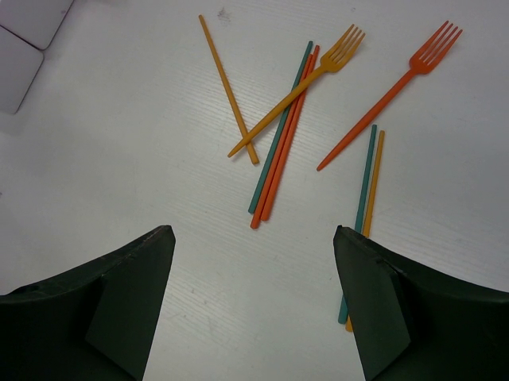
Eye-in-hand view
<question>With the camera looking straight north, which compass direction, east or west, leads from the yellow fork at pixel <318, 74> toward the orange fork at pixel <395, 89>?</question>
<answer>East</answer>
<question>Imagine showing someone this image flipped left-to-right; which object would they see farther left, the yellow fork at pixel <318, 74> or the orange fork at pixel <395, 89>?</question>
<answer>The orange fork</answer>
